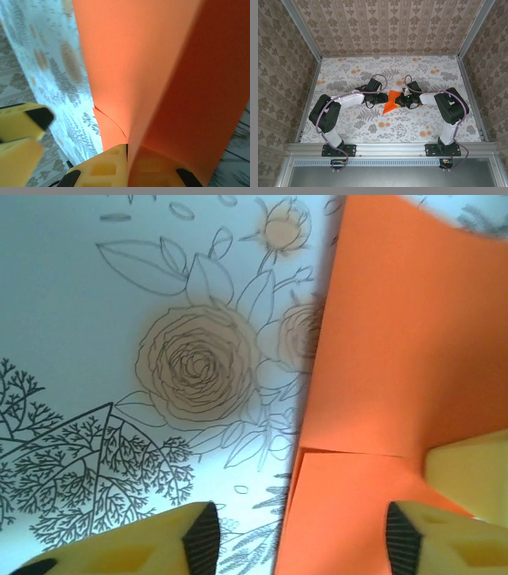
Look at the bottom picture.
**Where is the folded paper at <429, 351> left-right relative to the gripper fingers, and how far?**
right by 5.6 centimeters

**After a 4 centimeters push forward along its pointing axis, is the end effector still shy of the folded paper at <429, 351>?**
yes

